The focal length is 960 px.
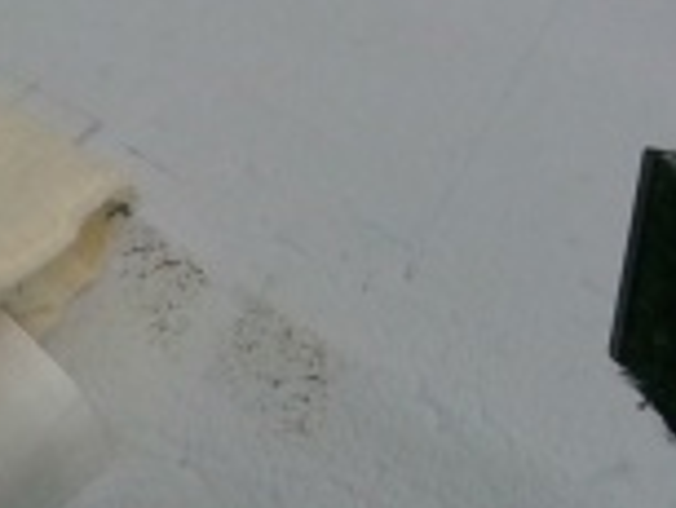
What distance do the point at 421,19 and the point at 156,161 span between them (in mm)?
92

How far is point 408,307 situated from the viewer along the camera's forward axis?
0.204m

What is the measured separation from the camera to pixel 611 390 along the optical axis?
202 mm

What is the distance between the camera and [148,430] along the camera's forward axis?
0.173 meters

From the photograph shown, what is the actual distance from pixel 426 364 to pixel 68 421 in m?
0.071

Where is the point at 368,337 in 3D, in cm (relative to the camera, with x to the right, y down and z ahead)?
(0.5, 1.6, 19.6)

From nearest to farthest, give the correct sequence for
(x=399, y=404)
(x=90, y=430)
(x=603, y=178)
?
1. (x=90, y=430)
2. (x=399, y=404)
3. (x=603, y=178)

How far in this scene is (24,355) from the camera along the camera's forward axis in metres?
0.157

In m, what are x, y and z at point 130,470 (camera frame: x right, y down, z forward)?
(-0.036, 0.038, 0.167)

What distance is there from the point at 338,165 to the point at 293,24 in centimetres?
5.1

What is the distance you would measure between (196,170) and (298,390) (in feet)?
0.189

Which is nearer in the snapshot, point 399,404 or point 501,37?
point 399,404

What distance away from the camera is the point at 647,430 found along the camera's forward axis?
0.198 metres

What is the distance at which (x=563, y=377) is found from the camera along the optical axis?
0.201 metres

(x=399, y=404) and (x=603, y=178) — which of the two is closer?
(x=399, y=404)

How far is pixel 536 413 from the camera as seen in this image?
19.5 cm

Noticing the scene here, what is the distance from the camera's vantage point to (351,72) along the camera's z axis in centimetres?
24.6

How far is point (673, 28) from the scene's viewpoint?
0.937 feet

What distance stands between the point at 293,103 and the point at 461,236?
0.167 feet

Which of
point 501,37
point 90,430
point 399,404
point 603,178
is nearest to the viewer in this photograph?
point 90,430

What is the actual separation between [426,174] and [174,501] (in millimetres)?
99

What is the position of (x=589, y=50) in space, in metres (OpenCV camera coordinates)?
(0.065, -0.055, 0.271)
